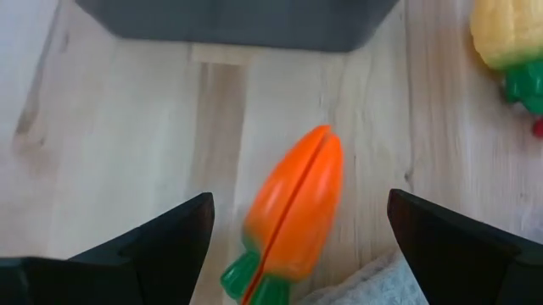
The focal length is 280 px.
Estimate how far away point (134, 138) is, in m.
0.16
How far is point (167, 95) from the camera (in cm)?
16.8
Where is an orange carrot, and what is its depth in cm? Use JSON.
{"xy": [292, 211], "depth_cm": 11.8}
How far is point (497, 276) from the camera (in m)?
0.06
